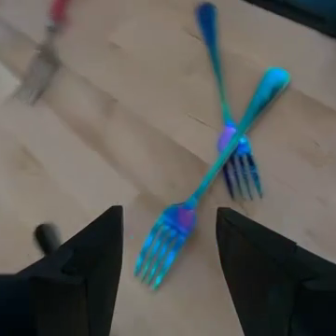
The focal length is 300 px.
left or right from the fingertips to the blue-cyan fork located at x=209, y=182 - Right.
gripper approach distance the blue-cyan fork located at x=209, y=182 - 12.2 centimeters.
